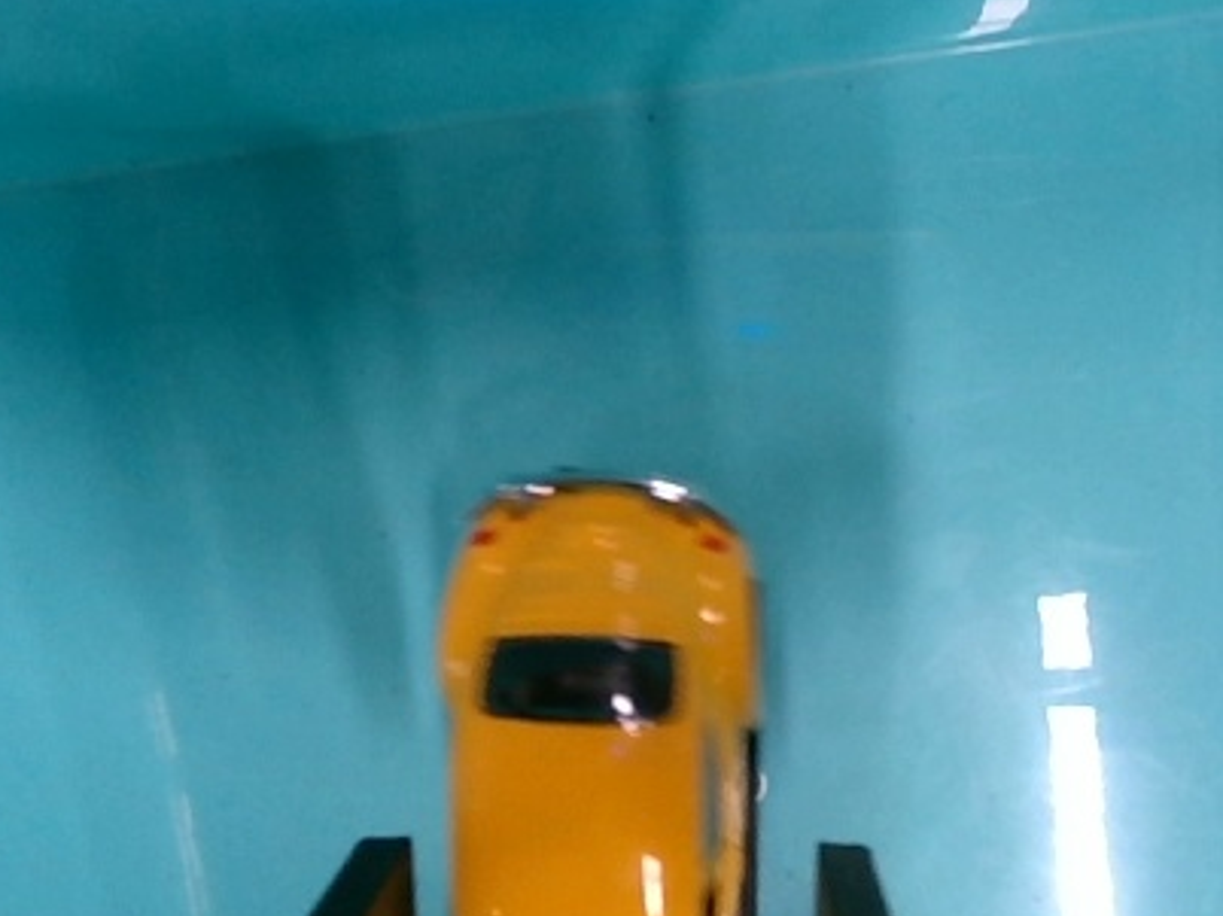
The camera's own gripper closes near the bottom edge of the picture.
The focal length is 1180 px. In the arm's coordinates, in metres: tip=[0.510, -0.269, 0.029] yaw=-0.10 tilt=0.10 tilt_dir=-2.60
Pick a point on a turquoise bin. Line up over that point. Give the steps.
Turquoise bin: pixel (1072, 174)
Where the gripper would land: (620, 905)
Gap right in the picture ≈ 0.065 m
Gap up in the picture ≈ 0.100 m
Picture right, in the arm's axes = (cos(yaw), sin(yaw)) = (cos(-0.10), sin(-0.10)) = (0.995, -0.100)
Picture up, in the arm's axes = (-sin(yaw), cos(yaw)) = (0.100, 0.995)
Move = gap right × picture right + gap up × picture up = 0.065 × (0.995, -0.100) + 0.100 × (0.100, 0.995) = (0.075, 0.093) m
New position = tip + move = (0.510, -0.269) + (0.075, 0.093) = (0.585, -0.176) m
Length of the move = √(0.075² + 0.093²) = 0.119 m
Lined up to begin with (within 0.02 m)? 0.119 ≥ 0.02, so no
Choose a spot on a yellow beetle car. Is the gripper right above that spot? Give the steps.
Yellow beetle car: pixel (600, 625)
Where the gripper would land: (620, 905)
Gap right in the picture ≈ 0.001 m
Gap up in the picture ≈ 0.046 m
Picture right, in the arm's axes = (cos(yaw), sin(yaw)) = (cos(-0.10), sin(-0.10)) = (0.995, -0.100)
Picture up, in the arm's axes = (-sin(yaw), cos(yaw)) = (0.100, 0.995)
Move = gap right × picture right + gap up × picture up = 0.001 × (0.995, -0.100) + 0.046 × (0.100, 0.995) = (0.006, 0.046) m
New position = tip + move = (0.510, -0.269) + (0.006, 0.046) = (0.516, -0.223) m
Length of the move = √(0.006² + 0.046²) = 0.046 m
Lined up (within 0.02 m)? 0.046 ≥ 0.02, so no
